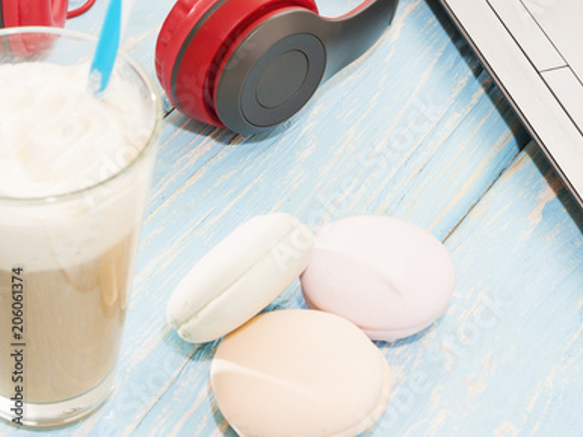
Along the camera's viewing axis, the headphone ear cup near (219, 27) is 49.2 cm out.
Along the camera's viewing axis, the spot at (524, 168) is 56.1 cm out.
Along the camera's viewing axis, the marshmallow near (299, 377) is 44.7 cm out.
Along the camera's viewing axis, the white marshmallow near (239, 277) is 45.3 cm out.
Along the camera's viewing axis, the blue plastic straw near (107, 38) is 38.0 cm out.
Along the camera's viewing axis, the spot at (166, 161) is 53.3 cm out.
